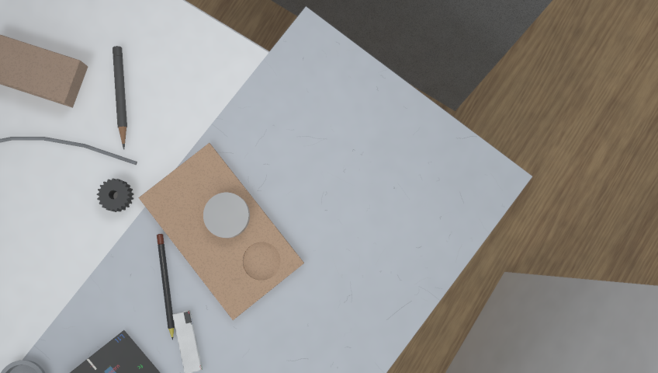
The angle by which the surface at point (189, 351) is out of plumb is 90°.
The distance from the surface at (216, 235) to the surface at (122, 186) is 13 cm.
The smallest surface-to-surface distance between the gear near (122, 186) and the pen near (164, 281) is 5 cm.
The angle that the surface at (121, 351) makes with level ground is 30°.
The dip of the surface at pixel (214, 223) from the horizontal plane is 0°.
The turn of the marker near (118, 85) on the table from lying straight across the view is 84°.
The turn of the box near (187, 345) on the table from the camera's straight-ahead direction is 14°.
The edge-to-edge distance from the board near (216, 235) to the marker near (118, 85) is 6 cm.
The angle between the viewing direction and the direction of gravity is 6°.
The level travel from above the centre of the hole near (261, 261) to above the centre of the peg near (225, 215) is 7 cm.
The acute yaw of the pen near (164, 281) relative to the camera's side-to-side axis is 81°.
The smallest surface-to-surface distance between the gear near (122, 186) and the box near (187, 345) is 14 cm.
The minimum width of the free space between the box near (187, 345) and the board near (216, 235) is 3 cm.
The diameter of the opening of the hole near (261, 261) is 5 cm.
